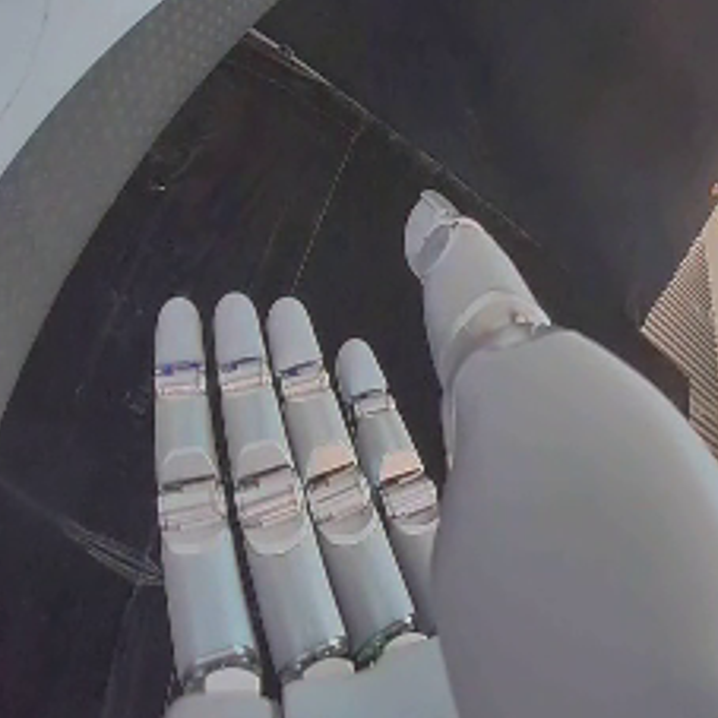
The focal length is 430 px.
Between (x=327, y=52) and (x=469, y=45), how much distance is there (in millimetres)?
321

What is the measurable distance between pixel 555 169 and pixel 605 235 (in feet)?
0.686

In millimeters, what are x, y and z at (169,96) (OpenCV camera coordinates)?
(-146, -146, 285)

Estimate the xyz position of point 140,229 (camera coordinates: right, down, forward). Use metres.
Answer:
(-0.432, -0.195, 0.796)

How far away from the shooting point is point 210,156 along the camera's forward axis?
2.835 feet

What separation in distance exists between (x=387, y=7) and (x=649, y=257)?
2.805ft

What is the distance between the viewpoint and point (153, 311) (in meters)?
0.761

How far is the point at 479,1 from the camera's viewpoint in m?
0.786

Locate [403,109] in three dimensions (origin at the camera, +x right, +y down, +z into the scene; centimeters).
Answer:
(8.0, -46.4, 93.9)

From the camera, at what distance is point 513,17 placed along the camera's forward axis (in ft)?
2.565

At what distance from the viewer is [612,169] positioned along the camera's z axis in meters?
0.880

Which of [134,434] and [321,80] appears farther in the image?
[321,80]

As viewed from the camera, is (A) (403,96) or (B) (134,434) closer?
(B) (134,434)

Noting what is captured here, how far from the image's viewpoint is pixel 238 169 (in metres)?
0.873

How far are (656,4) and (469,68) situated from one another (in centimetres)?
45.3

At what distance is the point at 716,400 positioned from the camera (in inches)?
51.90

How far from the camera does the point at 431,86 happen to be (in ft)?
2.953

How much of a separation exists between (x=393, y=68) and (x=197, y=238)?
0.511 m

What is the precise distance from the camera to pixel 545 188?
3.105 feet

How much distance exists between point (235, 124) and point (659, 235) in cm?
107.7
